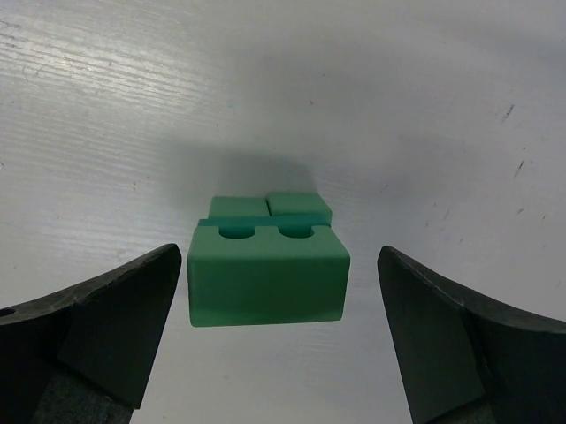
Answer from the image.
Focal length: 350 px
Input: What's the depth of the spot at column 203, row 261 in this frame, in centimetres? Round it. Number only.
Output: 12
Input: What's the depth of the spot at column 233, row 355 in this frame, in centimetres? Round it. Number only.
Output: 23
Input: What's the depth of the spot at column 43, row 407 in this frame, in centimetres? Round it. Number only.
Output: 7
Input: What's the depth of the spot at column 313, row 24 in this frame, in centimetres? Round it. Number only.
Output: 17
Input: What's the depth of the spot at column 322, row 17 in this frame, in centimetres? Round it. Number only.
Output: 17
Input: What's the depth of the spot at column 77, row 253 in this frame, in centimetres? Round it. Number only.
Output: 19
